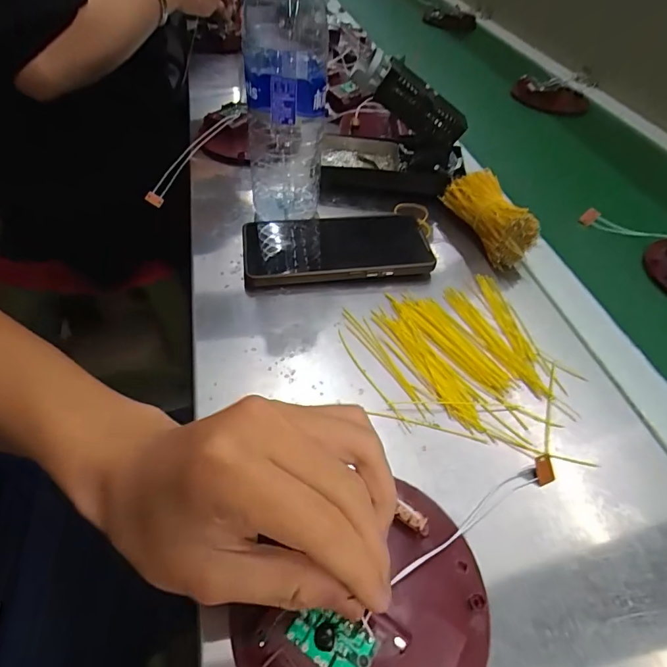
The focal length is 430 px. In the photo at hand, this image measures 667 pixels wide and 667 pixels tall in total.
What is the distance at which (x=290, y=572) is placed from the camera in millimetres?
166

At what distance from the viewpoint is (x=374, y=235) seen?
523mm

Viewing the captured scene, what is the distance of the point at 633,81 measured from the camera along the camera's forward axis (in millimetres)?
880

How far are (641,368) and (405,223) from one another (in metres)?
0.284

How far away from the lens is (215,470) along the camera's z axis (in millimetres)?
144

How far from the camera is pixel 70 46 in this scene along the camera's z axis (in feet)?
1.470

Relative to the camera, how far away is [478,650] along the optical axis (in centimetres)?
19.5

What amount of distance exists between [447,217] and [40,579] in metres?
0.543

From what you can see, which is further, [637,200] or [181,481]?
[637,200]

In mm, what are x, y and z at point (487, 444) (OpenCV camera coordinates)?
(98, 70, 270)

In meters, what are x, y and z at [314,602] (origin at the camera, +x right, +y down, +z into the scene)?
(-0.008, 0.105, 0.165)

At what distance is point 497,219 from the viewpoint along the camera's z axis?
37.2cm

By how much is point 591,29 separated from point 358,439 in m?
1.003

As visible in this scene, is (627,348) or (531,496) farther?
(627,348)

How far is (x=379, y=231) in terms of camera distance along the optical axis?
0.518 meters

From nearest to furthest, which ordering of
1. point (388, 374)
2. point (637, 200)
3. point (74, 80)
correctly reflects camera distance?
point (388, 374) < point (74, 80) < point (637, 200)

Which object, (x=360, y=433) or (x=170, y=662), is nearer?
(x=360, y=433)

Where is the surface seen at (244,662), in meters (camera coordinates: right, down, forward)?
(-0.040, 0.147, 0.190)

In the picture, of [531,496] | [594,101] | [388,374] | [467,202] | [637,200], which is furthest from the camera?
[637,200]

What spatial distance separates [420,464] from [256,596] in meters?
0.128

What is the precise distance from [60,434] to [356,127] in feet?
1.507

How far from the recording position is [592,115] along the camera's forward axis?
0.681m

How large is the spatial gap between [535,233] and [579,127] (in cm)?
48.1
